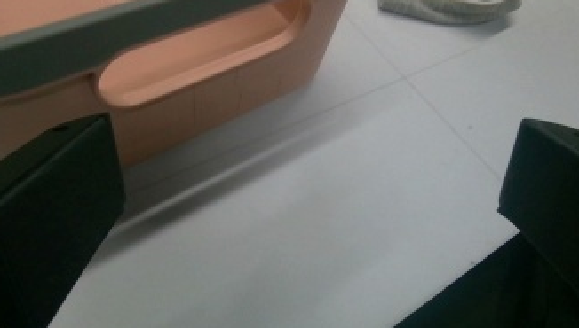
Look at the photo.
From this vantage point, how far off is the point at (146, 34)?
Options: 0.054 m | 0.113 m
0.113 m

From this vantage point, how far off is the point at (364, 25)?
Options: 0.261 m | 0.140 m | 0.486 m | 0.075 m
0.261 m

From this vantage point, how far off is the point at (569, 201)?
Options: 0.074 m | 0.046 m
0.074 m

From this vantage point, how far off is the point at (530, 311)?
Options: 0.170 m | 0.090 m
0.170 m

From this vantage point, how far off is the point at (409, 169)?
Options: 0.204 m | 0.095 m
0.204 m

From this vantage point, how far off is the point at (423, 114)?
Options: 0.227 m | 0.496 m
0.227 m

